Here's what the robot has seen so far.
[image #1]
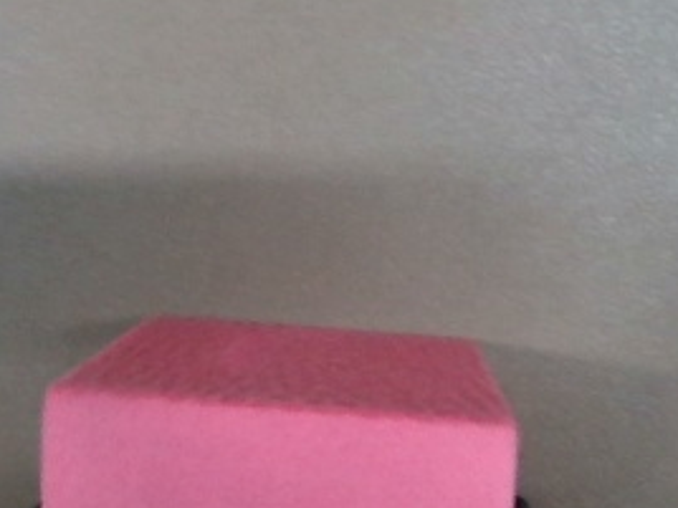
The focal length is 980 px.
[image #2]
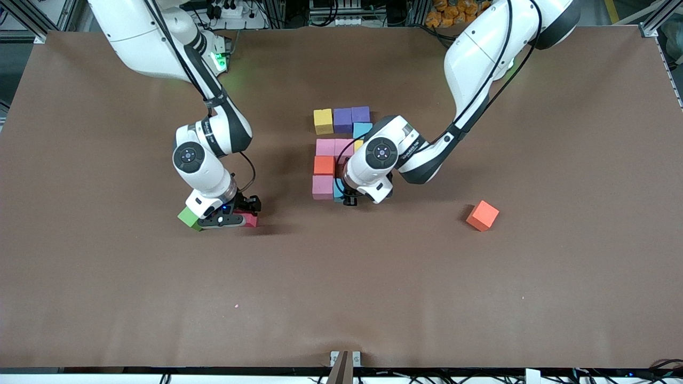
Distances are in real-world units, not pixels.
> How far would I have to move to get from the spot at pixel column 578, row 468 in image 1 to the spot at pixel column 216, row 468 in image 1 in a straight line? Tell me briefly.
Just about 8 cm.
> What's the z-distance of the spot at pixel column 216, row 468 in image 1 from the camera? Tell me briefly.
Around 12 cm.
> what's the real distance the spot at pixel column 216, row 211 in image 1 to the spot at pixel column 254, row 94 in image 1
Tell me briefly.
It comes to 2 cm.
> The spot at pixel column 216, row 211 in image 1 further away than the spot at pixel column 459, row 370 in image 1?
Yep
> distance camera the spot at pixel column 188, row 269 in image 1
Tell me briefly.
It's about 18 cm away.
